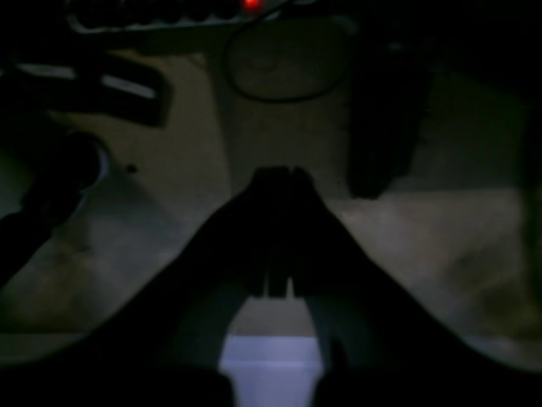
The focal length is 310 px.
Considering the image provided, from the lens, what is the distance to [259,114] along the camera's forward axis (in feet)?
1.94

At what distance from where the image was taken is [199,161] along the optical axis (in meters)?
0.66

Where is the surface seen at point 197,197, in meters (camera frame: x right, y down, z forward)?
(-0.170, -0.014, 0.711)

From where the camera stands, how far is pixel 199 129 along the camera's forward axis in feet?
2.03

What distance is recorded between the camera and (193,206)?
2.385ft

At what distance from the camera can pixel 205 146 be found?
640mm

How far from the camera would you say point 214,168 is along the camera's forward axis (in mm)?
665

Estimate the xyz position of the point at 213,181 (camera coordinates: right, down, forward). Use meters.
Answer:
(-0.129, -0.048, 0.684)

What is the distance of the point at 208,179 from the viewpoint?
0.68 m

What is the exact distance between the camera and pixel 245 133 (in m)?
0.62

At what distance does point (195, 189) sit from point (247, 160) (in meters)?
0.15

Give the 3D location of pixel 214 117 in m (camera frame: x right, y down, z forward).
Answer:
(-0.111, -0.167, 0.604)

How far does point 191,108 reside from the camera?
23.45 inches
